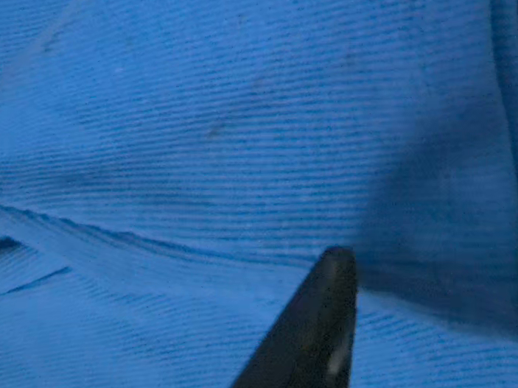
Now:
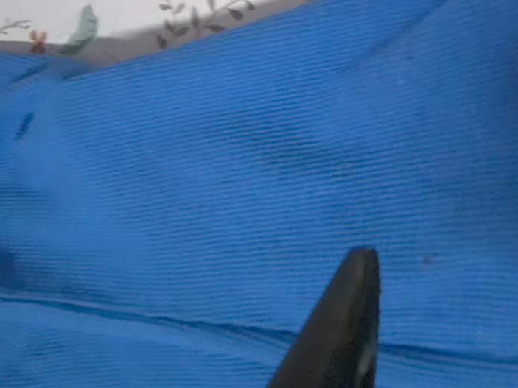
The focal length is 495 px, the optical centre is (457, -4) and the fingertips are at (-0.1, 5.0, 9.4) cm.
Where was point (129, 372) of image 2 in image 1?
[33, 365]
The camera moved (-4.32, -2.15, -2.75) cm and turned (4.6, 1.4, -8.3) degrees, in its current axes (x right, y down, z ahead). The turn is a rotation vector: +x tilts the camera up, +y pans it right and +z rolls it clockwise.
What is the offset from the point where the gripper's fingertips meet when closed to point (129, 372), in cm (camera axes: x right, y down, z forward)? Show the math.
In image 1: (33, 365)
Lens distortion: small
Corrected for the turn = (33, 365) rotated by (-4.6, -1.4, 8.3) degrees = (-73, 367)
Disparity in x = -73 - 129 = -202 px
Pixels from centre = -73 - 457 = -530 px
Depth = (focal length * move right - pixels from centre * move ahead) / disparity = (495 * (-4.32) - (-530) * (-2.75)) / (-202) = (-2138.4 - 1457.5) / (-202) = -3595.9 / (-202) = 17.8 cm
Right of the camera: about -11.8 cm
Down from the camera: about 12.7 cm
From the fingertips = (right, down, depth) - fingertips = (-11.8, 12.7, 17.8) - (-0.1, 5.0, 9.4) = (-11.7, 7.7, 8.4) cm
If I closed now, would that point be between the fingertips? no
